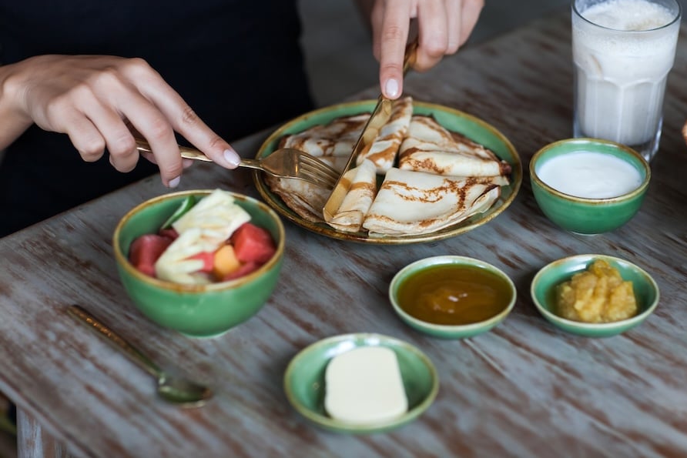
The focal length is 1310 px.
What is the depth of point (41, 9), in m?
1.21
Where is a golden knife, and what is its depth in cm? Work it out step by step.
Position in the image: (364, 141)
Opposite edges: (325, 220), (417, 41)
Span in pixels = √((417 − 325)² + (220 − 41)²) = 201 px
Physical span ≈ 16.7 cm
Depth = focal length × physical span ÷ span in pixels = 1310 × 16.7 ÷ 201 = 108.8 cm
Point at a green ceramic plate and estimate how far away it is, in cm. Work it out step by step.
Position in the image: (444, 119)
Opposite edges: (254, 173), (521, 164)
Span in pixels = √((521 − 254)² + (173 − 164)²) = 267 px
Physical span ≈ 23.4 cm
Depth = focal length × physical span ÷ span in pixels = 1310 × 23.4 ÷ 267 = 114.8 cm
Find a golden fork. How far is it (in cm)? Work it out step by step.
Position in the image: (273, 164)
Opposite edges: (137, 145), (339, 175)
Span in pixels = √((339 − 137)² + (175 − 145)²) = 204 px
Physical span ≈ 16.6 cm
Depth = focal length × physical span ÷ span in pixels = 1310 × 16.6 ÷ 204 = 106.6 cm
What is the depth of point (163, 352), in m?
0.94
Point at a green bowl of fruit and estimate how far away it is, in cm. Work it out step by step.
Position in the image: (199, 259)
Opposite edges: (118, 263), (283, 255)
Span in pixels = √((283 − 118)² + (263 − 255)²) = 165 px
Physical span ≈ 11.5 cm
Depth = focal length × physical span ÷ span in pixels = 1310 × 11.5 ÷ 165 = 91.3 cm
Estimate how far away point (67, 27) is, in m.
1.22
